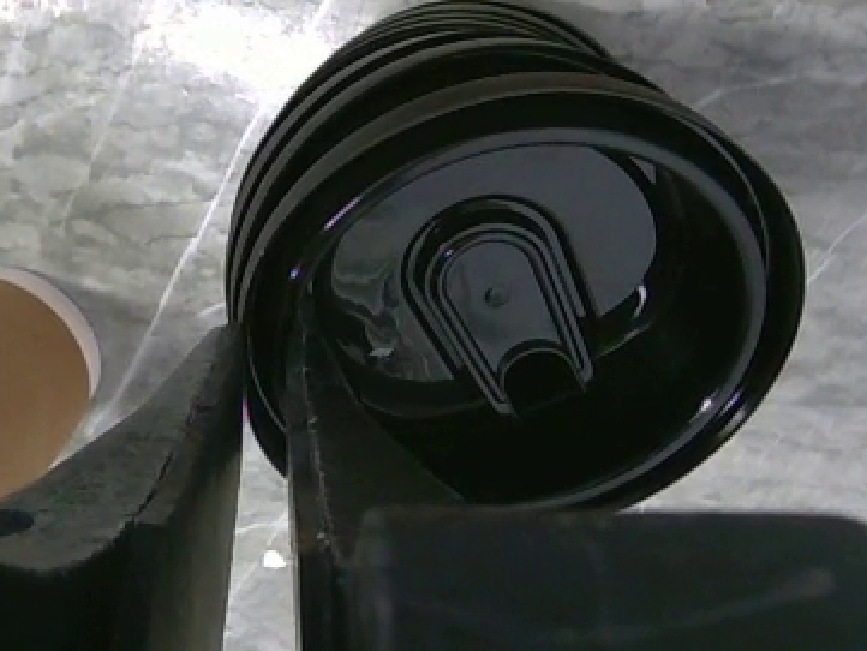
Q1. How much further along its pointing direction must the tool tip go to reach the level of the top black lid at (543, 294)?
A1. 1.4 cm

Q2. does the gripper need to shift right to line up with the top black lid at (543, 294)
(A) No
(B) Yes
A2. B

